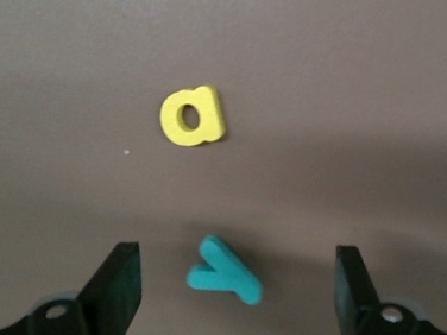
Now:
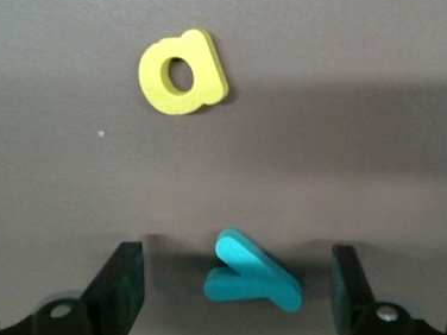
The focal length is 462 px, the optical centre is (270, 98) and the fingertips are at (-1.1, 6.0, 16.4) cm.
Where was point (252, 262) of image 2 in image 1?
[226, 262]
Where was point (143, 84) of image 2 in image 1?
[162, 121]
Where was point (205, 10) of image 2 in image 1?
[214, 71]
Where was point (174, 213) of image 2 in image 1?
[171, 218]
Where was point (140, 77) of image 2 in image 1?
[161, 116]
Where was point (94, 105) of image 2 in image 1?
[123, 130]
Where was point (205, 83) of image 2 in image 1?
[208, 125]
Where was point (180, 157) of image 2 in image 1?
[182, 177]
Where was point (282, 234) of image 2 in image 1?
[252, 243]
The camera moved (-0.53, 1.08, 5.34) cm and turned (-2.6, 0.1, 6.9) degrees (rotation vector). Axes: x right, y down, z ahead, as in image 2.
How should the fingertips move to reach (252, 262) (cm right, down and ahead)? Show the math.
Match in image 1: (226, 262)
Lens distortion: small
Without the rotation = (226, 262) rotated by (2.6, -0.1, -6.9) degrees = (244, 243)
Disparity in y = 243 - 262 = -19 px
Pixels from centre = 243 - 98 = 145 px
Depth = (focal length * move down - pixels from centre * move ahead) / disparity = (462 * 1.08 - 145 * 5.34) / (-19) = (498.96 - 774.3) / (-19) = -275.34 / (-19) = 14.5 cm
Right of the camera = (x - centre x) * depth / focal length = (252 - 270) * 14.5 / 462 = -0.6 cm
Down from the camera = (y - centre y) * depth / focal length = (262 - 98) * 14.5 / 462 = 5.1 cm
From the fingertips = (right, down, depth) - fingertips = (-0.6, 5.1, 14.5) - (-1.1, 6.0, 16.4) = (0.5, -0.9, -1.9) cm
Would the fingertips close on that exact spot? yes
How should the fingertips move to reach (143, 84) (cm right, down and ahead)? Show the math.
Match in image 1: (162, 121)
Lens distortion: small
Without the rotation = (162, 121) rotated by (2.6, -0.1, -6.9) degrees = (164, 113)
Disparity in y = 113 - 84 = 29 px
Pixels from centre = 113 - 98 = 15 px
Depth = (focal length * move down - pixels from centre * move ahead) / disparity = (462 * 1.08 - 15 * 5.34) / 29 = (498.96 - 80.1) / 29 = 418.86 / 29 = 14.4 cm
Right of the camera = (x - centre x) * depth / focal length = (143 - 270) * 14.4 / 462 = -4.0 cm
Down from the camera = (y - centre y) * depth / focal length = (84 - 98) * 14.4 / 462 = -0.4 cm
From the fingertips = (right, down, depth) - fingertips = (-4.0, -0.4, 14.4) - (-1.1, 6.0, 16.4) = (-2.9, -6.4, -2.0) cm
Would the fingertips close on that exact spot? no
